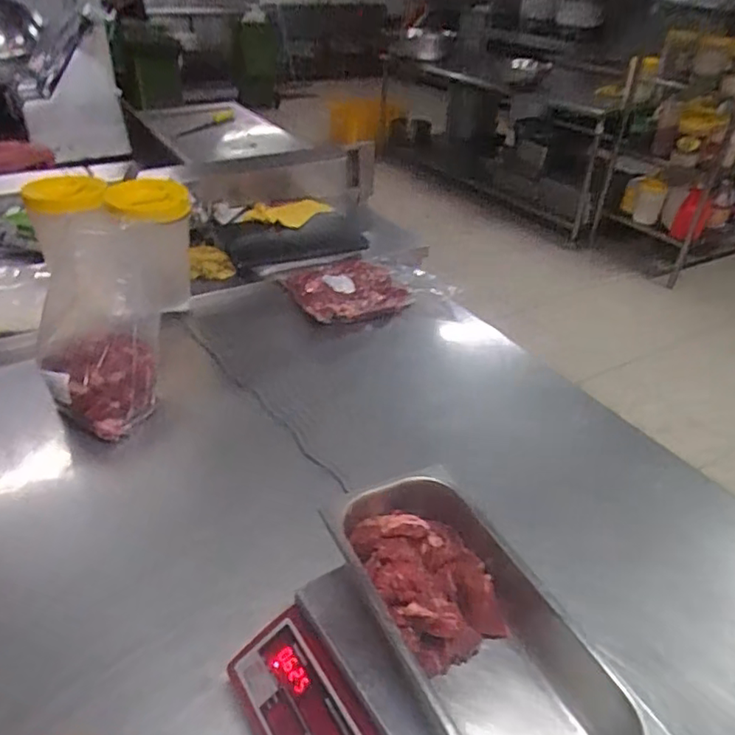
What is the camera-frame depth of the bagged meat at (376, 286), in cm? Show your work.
Edges: (278, 278), (452, 290)
Real span parallel to the image plane ≈ 41.6 cm
Apparent span = √((452 − 278)² + (290 − 278)²) = 174 px
Focal length ≈ 590 px
Depth = focal length × real span ÷ apparent span = 590 × 41.6 ÷ 174 = 141.1 cm
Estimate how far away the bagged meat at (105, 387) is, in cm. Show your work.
Edges: (40, 369), (156, 369)
Real span parallel to the image plane ≈ 19.4 cm
Apparent span = 156 − 40 = 116 px
Depth = focal length × real span ÷ apparent span = 590 × 19.4 ÷ 116 = 98.7 cm
